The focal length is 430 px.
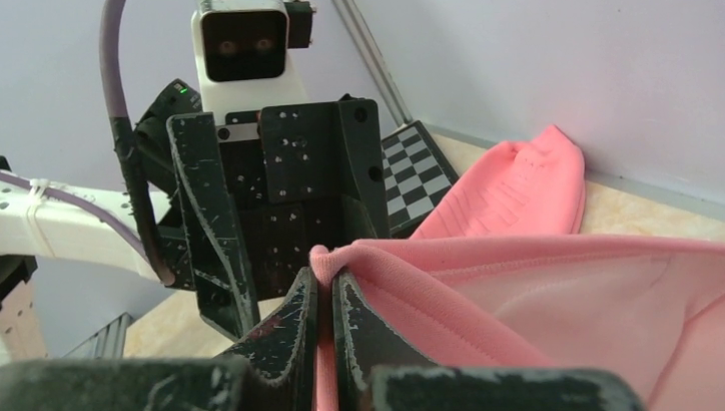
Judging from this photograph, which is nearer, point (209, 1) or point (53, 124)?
point (209, 1)

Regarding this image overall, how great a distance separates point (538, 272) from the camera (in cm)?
21.3

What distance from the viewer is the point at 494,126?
2.326 ft

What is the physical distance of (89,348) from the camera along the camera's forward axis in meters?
0.82

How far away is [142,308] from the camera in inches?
34.76

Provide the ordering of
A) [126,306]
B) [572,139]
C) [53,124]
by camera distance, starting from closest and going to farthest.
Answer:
1. [572,139]
2. [53,124]
3. [126,306]

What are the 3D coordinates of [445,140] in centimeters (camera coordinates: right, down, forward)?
(14.6, -11.4, 78.3)

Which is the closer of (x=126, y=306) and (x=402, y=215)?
(x=402, y=215)

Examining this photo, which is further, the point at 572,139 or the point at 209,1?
the point at 572,139

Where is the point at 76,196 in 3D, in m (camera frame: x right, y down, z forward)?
(-0.233, -0.007, 0.339)

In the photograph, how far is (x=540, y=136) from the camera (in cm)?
60.1

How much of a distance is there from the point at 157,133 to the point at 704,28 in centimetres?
42.2

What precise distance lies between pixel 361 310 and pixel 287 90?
0.16m

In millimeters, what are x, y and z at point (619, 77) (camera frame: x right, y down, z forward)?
(260, -129, 452)

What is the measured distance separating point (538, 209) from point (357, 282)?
0.42 metres

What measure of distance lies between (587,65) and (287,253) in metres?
0.41

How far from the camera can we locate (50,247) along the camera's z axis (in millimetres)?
339

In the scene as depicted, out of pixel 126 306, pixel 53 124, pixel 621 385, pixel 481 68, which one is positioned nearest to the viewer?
pixel 621 385

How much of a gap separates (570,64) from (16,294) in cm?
64.0

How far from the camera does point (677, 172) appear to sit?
1.517 feet

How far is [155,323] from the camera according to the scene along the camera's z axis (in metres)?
0.78

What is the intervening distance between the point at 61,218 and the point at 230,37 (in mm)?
229

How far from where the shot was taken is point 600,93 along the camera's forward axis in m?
0.49
